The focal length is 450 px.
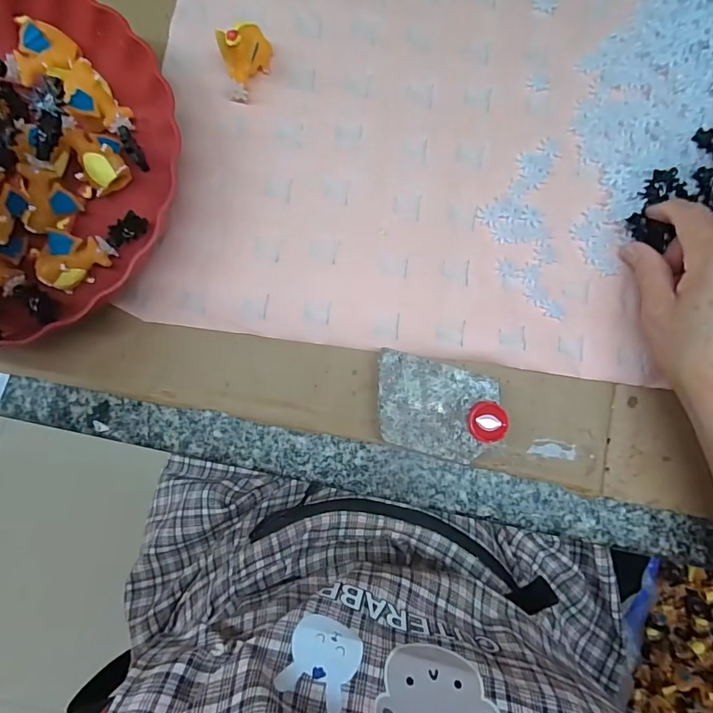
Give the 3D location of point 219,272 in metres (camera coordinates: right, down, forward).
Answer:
(-0.098, -0.060, 0.320)

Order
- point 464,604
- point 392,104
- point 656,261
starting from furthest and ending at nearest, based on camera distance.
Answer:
point 392,104 > point 656,261 > point 464,604

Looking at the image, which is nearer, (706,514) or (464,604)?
(464,604)

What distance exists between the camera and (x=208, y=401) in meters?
0.316

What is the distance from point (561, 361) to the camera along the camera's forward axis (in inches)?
12.29

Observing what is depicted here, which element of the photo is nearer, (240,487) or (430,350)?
(430,350)

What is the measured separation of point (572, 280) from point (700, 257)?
75 millimetres

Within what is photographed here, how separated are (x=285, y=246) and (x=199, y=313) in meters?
0.077

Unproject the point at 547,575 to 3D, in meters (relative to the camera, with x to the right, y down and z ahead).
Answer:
(0.159, 0.182, 0.373)

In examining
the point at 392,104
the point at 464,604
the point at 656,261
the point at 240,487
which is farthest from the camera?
the point at 240,487

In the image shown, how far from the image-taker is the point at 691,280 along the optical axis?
0.266 m

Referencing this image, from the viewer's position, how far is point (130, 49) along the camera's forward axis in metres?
0.297

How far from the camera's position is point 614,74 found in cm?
33.6

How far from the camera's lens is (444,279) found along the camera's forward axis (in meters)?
0.320

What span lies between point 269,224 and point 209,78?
119 mm

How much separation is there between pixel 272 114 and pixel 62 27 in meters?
0.150

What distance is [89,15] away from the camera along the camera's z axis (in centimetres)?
29.9

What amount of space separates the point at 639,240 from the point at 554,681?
11.04 inches

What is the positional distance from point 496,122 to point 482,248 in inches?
3.86

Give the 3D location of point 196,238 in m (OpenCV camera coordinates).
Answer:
(-0.116, -0.085, 0.324)

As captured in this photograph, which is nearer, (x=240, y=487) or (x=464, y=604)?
(x=464, y=604)

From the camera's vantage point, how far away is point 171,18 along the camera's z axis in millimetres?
342

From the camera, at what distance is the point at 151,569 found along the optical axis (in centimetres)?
37.2
